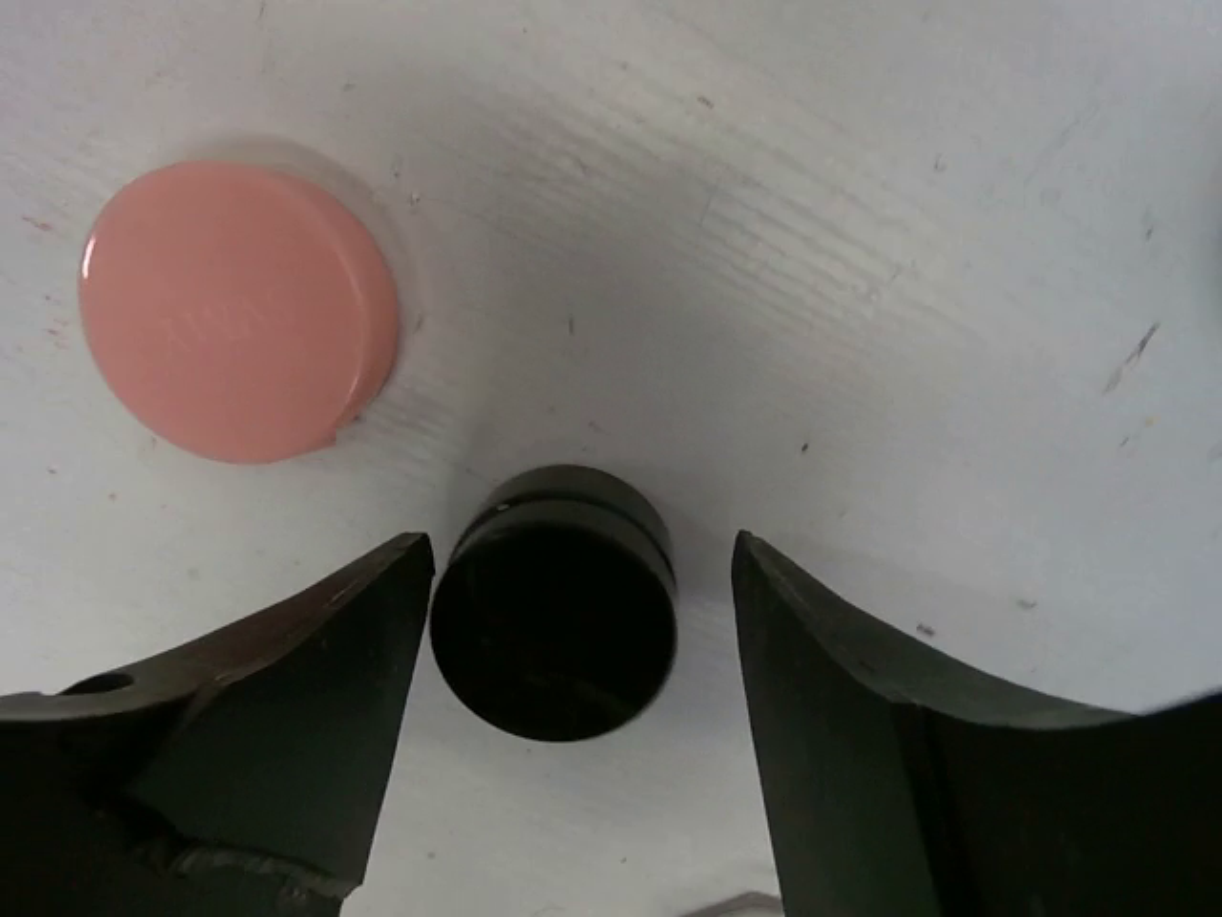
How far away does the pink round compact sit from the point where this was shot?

0.134 m

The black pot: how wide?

0.043 m

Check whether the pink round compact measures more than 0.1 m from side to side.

No

